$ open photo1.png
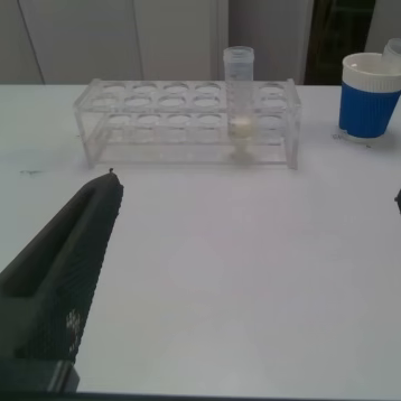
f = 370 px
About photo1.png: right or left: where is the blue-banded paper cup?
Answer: right
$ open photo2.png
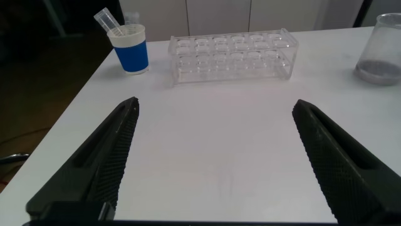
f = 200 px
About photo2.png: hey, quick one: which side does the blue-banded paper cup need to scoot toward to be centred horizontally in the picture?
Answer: right
